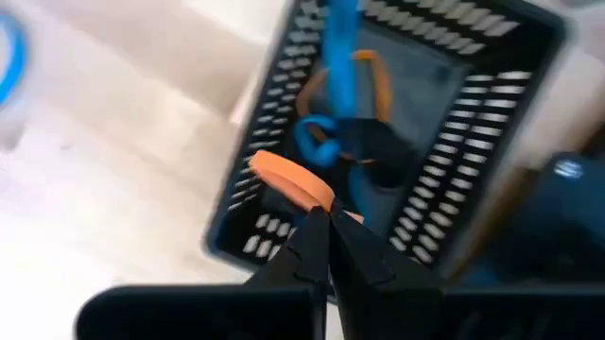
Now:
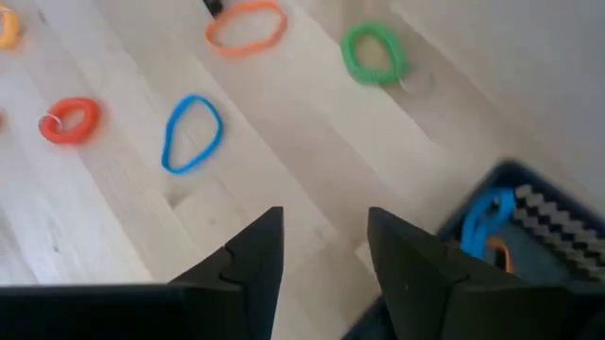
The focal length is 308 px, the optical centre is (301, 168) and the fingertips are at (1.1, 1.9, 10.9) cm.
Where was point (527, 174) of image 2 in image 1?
out of view
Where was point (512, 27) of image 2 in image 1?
out of view
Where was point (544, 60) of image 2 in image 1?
out of view
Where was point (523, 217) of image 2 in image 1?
[378, 10]
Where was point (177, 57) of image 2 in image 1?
out of view
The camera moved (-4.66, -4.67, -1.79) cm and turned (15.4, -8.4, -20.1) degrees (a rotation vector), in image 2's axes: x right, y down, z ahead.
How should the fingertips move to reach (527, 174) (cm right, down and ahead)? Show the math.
Same point in image 1: out of view, so can't triangulate
Estimated depth ≈ 15.1 cm
Right of the camera ≈ 11.3 cm
Down from the camera ≈ 0.3 cm
From the fingertips = (right, down, depth) - fingertips = (11.3, 0.3, 15.1) - (1.1, 1.9, 10.9) = (10.2, -1.6, 4.2) cm
Would the fingertips close on that exact spot? no
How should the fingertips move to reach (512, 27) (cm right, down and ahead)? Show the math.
Same point in image 1: out of view, so can't triangulate
Estimated depth ≈ 21.4 cm
Right of the camera ≈ 14.9 cm
Down from the camera ≈ -9.9 cm
From the fingertips = (right, down, depth) - fingertips = (14.9, -9.9, 21.4) - (1.1, 1.9, 10.9) = (13.8, -11.8, 10.5) cm
Would the fingertips close on that exact spot? no
